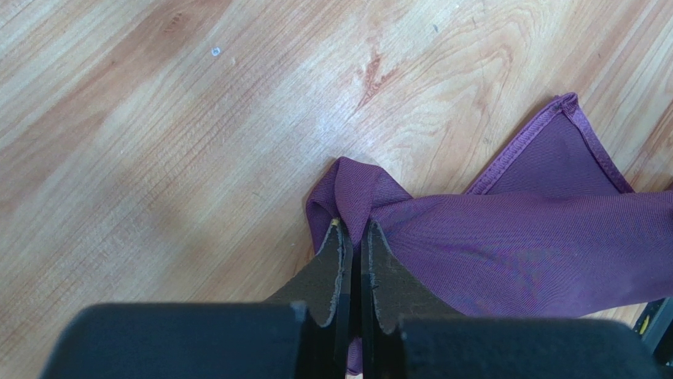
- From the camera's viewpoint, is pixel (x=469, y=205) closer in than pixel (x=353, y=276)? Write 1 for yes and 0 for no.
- 0
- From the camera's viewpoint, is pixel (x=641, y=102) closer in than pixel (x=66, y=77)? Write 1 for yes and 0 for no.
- 0
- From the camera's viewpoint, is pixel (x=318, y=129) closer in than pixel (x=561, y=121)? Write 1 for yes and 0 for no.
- 1
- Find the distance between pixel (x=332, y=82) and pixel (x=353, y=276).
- approx. 8.6cm
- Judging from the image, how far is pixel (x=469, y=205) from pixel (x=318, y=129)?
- approx. 7.0cm
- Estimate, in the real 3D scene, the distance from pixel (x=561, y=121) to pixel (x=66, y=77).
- approx. 20.4cm
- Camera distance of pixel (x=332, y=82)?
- approx. 15.5cm
